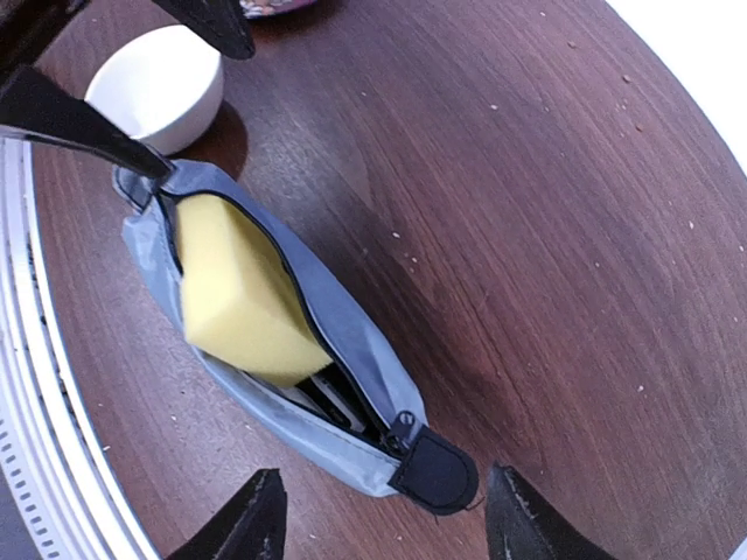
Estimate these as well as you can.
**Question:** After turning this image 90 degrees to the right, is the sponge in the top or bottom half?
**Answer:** Top

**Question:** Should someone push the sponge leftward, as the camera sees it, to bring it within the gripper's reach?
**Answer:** No

